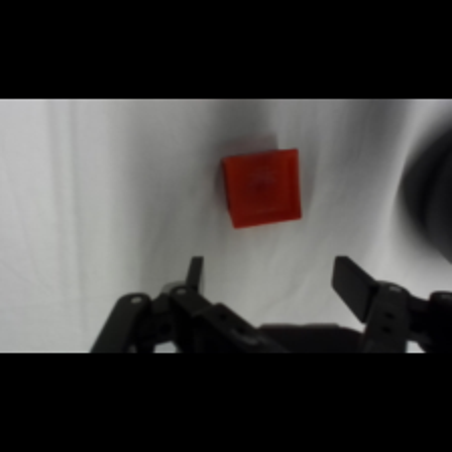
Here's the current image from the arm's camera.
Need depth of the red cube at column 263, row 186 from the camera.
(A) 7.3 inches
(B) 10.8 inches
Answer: (A)
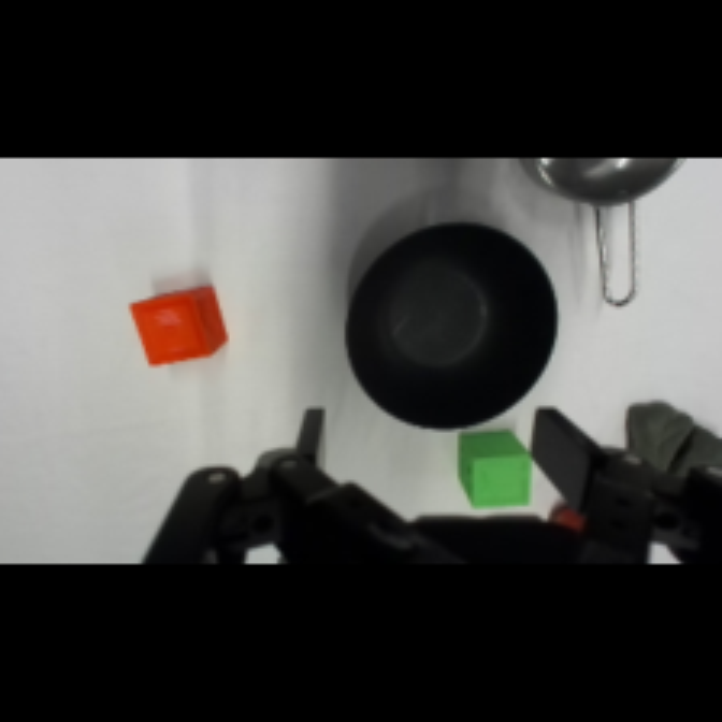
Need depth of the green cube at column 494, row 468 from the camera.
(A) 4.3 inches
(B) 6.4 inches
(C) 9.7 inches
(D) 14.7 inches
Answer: (D)
